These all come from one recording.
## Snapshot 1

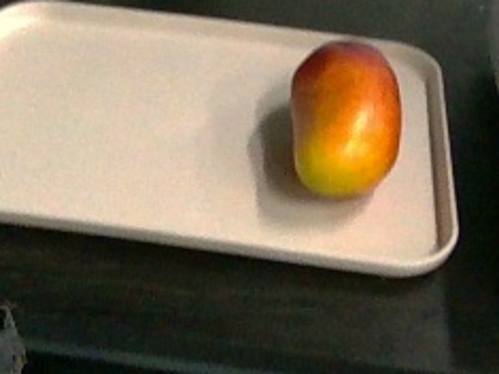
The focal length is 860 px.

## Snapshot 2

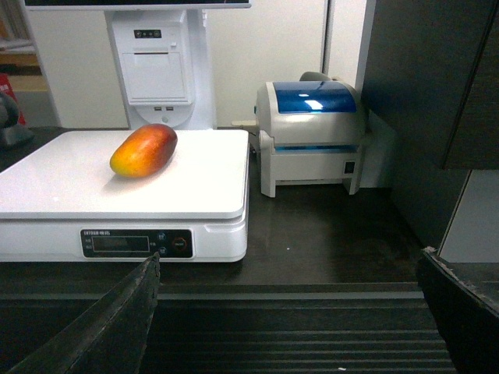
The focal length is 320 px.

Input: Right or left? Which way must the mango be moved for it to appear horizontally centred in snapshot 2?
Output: Right.
